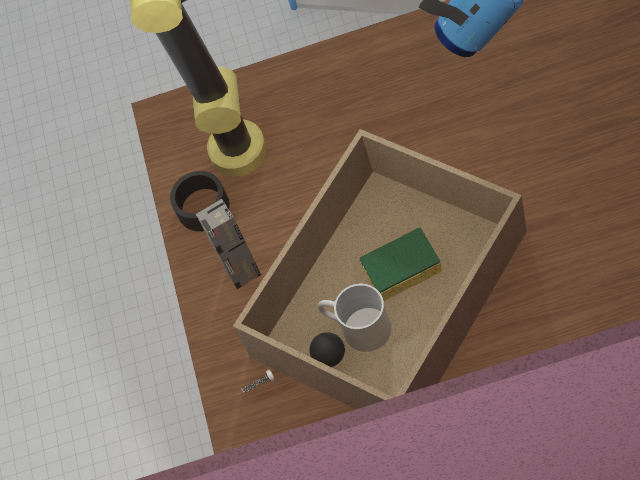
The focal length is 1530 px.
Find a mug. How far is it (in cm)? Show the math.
Position in the image: (360, 317)
Opposite edges: (341, 292), (385, 342)
Size in pixels = sqrt((385 - 341)^2 + (342 - 292)^2) = 67 px
True size: about 10.9 cm
Distance = focal length * true size / size in pixels = 1530 * 10.9 / 67 = 248.9 cm
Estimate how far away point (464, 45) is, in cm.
241.1
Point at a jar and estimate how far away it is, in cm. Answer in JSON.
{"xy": [475, 24], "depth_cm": 238.0}
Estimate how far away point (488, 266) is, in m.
2.410
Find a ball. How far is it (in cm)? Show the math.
Position in the image: (327, 349)
Opposite edges: (312, 340), (343, 356)
Size in pixels = sqrt((343 - 312)^2 + (356 - 340)^2) = 35 px
True size: about 5.6 cm
Distance = focal length * true size / size in pixels = 1530 * 5.6 / 35 = 244.8 cm
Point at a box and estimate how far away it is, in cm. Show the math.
Position in the image: (228, 243)
Opposite edges: (215, 251), (242, 237)
Size in pixels = sqrt((242 - 215)^2 + (251 - 237)^2) = 30 px
True size: about 5.0 cm
Distance = focal length * true size / size in pixels = 1530 * 5.0 / 30 = 255.0 cm
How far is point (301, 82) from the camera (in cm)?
274.6
